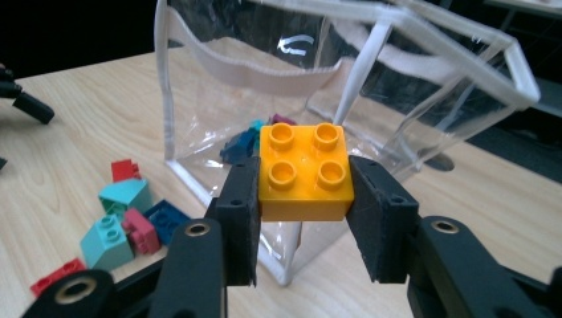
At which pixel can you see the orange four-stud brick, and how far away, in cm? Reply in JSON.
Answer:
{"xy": [305, 174], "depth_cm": 10.2}

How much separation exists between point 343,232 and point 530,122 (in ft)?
6.991

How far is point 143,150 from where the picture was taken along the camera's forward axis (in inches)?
13.91

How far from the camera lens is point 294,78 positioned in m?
0.198

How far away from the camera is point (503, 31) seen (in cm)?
150.0

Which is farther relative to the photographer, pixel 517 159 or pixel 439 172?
pixel 517 159

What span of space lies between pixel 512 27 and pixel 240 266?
6.584ft

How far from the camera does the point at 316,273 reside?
0.829 feet

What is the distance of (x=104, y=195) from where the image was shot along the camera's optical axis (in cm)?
25.4

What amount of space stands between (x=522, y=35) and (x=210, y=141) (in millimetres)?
1902

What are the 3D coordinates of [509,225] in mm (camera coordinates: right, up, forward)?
(255, -74, 318)

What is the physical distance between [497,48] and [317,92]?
18.7cm

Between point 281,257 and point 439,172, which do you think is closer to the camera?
point 281,257

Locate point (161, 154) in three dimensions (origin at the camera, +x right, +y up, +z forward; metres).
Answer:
(-0.145, 0.006, 0.351)

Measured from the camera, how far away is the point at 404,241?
74mm

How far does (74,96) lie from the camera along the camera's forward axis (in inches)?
17.07

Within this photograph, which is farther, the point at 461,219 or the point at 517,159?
the point at 517,159

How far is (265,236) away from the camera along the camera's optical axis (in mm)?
275
